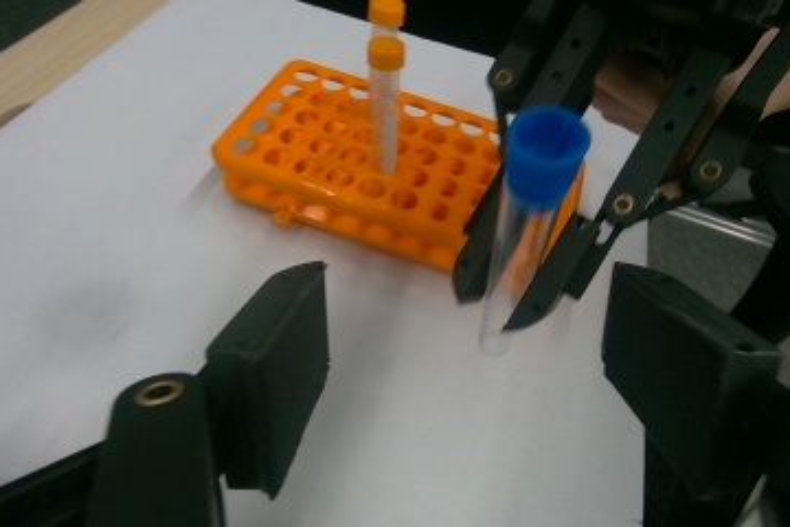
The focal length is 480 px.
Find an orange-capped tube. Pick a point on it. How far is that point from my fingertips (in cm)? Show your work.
Where the fingertips would meet: pixel (467, 291), depth ≈ 11.2 cm
Orange-capped tube: pixel (387, 49), depth ≈ 25.7 cm
Ahead = object depth - fingertip depth = 25.7 - 11.2 = 14.5 cm
Right of the fingertips ≈ -2.9 cm
Down from the fingertips ≈ -12.2 cm
Total distance = sqrt(ahead^2 + right^2 + down^2) = sqrt(14.5^2 + (-2.9)^2 + (-12.2)^2) = 19.2 cm
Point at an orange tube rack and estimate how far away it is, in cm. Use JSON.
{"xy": [292, 150], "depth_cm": 31.8}
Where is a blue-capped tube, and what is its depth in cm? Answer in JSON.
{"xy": [547, 143], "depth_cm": 10.0}
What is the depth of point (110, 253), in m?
0.31
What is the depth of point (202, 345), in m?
0.28
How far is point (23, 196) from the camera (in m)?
0.33
